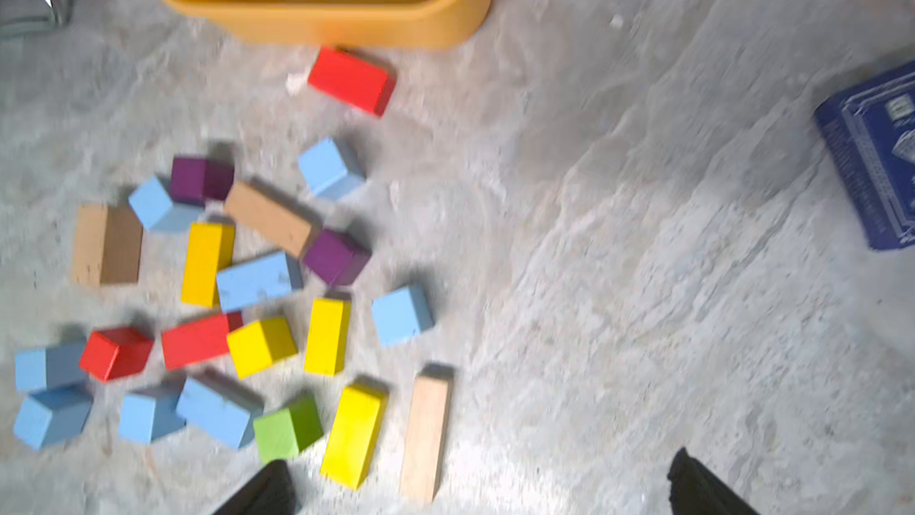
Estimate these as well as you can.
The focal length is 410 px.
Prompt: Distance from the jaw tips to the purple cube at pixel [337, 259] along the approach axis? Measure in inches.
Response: 7.7 inches

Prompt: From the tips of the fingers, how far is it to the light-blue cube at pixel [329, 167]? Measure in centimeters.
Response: 25.2 centimeters

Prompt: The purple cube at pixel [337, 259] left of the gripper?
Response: Yes

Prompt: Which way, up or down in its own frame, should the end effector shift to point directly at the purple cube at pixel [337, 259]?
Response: Down

